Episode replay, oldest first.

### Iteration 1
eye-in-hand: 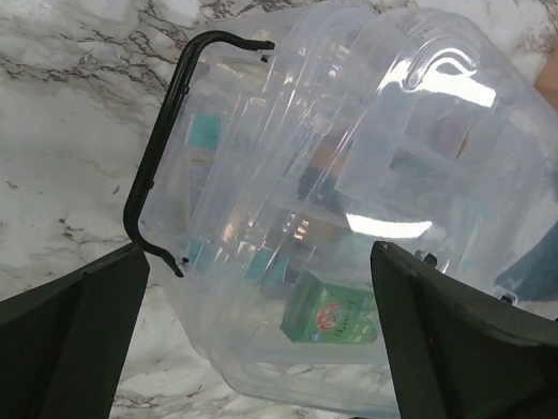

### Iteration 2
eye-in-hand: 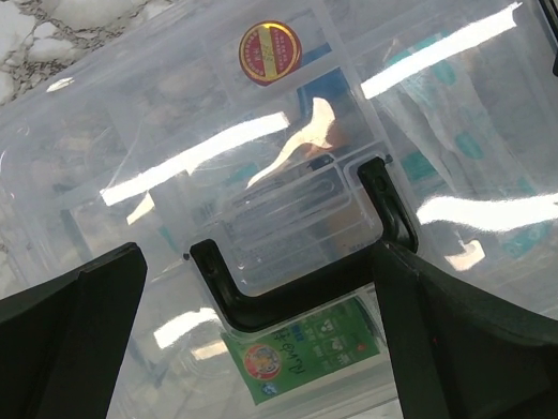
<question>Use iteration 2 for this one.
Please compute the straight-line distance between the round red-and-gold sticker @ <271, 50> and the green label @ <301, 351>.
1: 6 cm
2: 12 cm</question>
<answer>2</answer>
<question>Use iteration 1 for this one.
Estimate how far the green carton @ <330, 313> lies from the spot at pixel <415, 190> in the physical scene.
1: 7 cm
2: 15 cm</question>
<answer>1</answer>
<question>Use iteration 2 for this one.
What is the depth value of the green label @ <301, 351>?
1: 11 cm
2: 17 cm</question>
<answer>2</answer>
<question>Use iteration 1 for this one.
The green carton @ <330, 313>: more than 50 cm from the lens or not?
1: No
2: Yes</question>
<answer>1</answer>
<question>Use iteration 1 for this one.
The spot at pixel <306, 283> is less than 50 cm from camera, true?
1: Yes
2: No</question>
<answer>1</answer>
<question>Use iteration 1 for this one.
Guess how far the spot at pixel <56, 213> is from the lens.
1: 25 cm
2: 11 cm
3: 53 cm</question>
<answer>1</answer>
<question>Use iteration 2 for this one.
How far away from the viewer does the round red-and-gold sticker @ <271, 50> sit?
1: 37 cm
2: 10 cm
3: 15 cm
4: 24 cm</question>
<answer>3</answer>
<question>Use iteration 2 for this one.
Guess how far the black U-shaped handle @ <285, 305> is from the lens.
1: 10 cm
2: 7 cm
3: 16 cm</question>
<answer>3</answer>
